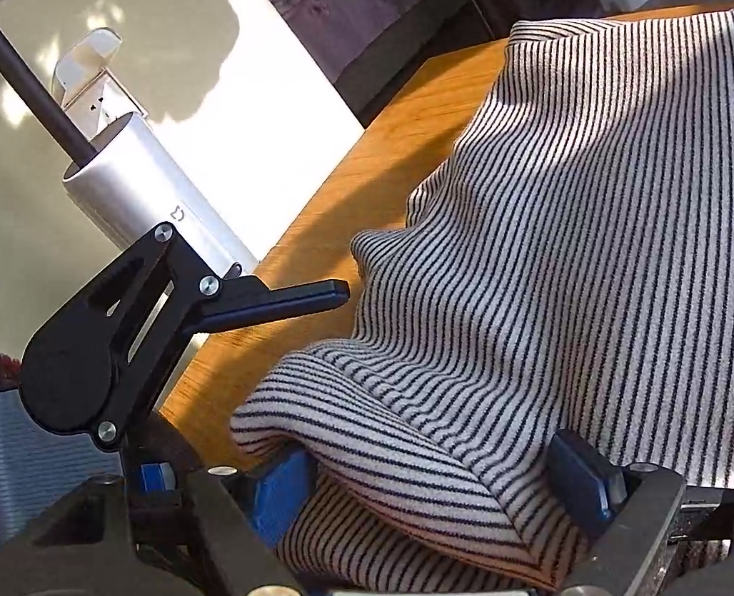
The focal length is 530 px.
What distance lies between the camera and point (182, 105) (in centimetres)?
74.8

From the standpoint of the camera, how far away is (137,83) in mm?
696

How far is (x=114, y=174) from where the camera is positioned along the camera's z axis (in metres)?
0.453

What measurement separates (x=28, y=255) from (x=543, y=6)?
5.706 ft

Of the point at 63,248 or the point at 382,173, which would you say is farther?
the point at 63,248

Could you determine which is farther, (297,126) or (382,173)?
(297,126)

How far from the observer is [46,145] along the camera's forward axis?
25.23 inches

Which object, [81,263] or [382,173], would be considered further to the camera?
[81,263]

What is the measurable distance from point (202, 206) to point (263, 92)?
385mm

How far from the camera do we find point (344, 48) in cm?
177.5

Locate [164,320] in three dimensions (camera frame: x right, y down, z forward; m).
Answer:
(-0.075, 0.008, 0.187)

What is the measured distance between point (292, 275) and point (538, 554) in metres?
0.314

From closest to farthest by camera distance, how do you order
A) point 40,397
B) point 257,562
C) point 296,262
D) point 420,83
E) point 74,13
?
point 257,562 < point 40,397 < point 296,262 < point 420,83 < point 74,13

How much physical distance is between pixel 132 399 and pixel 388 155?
1.041 ft

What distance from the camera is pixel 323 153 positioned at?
92.9 cm

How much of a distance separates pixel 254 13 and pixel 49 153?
0.406 meters

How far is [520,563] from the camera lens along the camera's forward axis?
112 millimetres

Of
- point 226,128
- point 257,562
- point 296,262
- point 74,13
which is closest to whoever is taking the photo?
point 257,562

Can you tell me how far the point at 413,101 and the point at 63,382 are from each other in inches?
16.05

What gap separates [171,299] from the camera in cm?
19.0

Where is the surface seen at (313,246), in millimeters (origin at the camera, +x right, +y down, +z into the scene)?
(-42, -39, 407)

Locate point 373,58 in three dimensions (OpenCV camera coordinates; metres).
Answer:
(0.006, -0.904, 1.877)

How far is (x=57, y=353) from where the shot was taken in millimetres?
188
